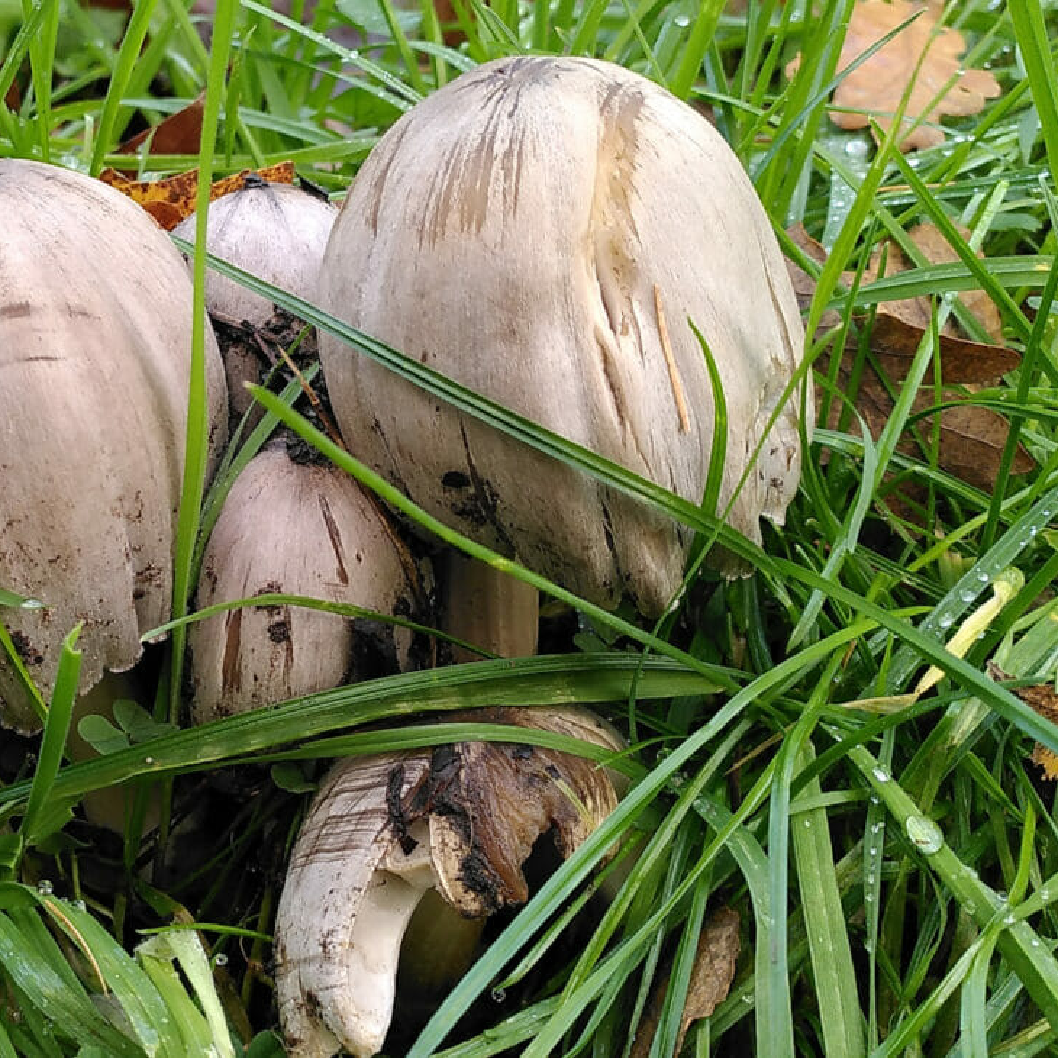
> So how far away from us is the mushroom @ column 13, row 419 in this picture? Give it in inches.
9.3 in.
> Straight-line distance, the blade of grass with dew @ column 825, row 919 to the mushroom @ column 13, row 419? Give it in inches.
4.2 in.
